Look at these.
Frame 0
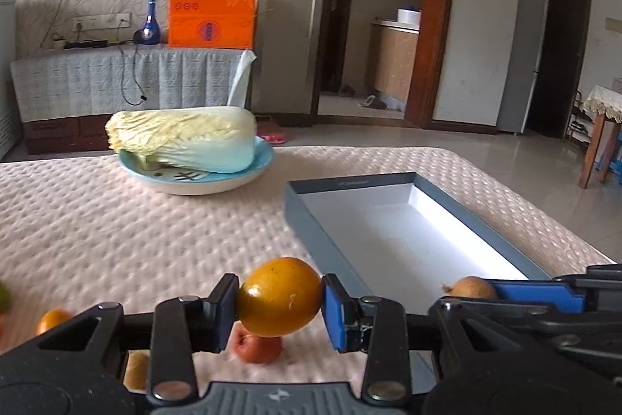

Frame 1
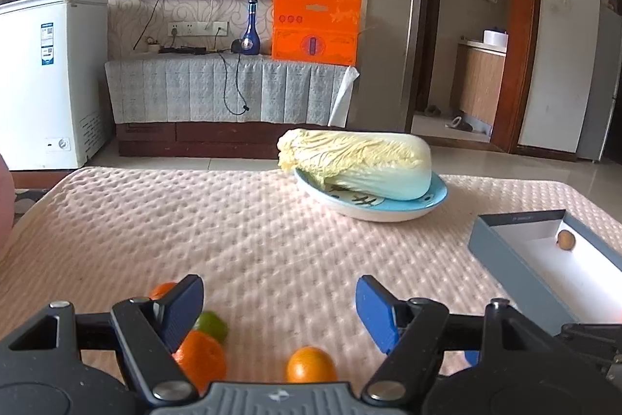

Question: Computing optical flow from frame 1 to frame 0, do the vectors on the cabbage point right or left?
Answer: Left.

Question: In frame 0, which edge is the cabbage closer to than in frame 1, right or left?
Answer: Left.

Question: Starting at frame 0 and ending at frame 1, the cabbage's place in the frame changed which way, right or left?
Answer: Right.

